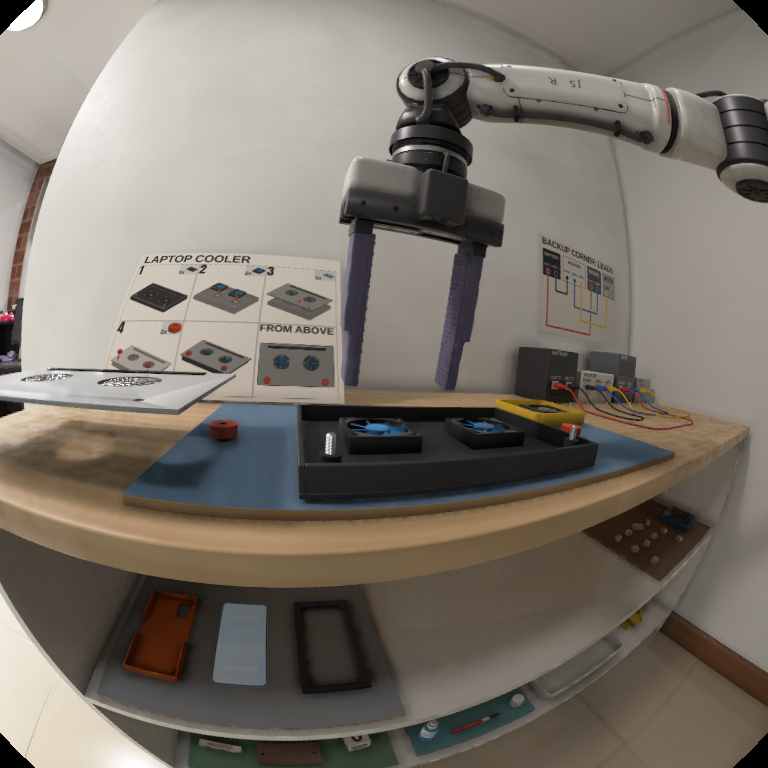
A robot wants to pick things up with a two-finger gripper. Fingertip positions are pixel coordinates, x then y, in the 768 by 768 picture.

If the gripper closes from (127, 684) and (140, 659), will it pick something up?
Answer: Yes

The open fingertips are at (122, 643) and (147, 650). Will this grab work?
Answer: Yes

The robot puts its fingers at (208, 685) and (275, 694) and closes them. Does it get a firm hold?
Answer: No

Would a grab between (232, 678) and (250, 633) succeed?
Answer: No

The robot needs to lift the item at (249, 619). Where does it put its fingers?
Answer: [[211, 653], [272, 656]]

